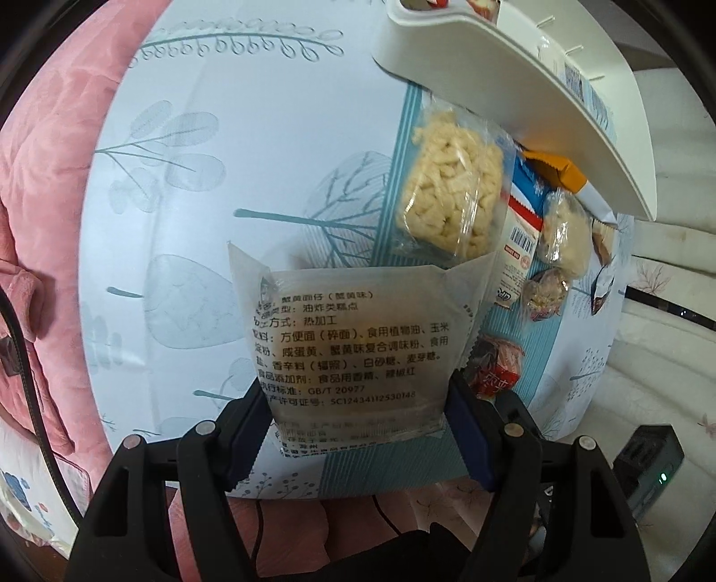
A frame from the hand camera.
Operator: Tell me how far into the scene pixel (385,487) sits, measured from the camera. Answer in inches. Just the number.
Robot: 8.9
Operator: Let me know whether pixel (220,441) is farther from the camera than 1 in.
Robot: Yes.
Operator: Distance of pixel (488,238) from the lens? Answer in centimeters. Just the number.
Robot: 15.0
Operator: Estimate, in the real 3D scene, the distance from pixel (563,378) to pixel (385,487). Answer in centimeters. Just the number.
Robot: 25.5
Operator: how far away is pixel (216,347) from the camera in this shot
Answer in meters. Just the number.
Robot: 0.154
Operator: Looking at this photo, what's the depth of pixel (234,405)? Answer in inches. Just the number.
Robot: 3.3
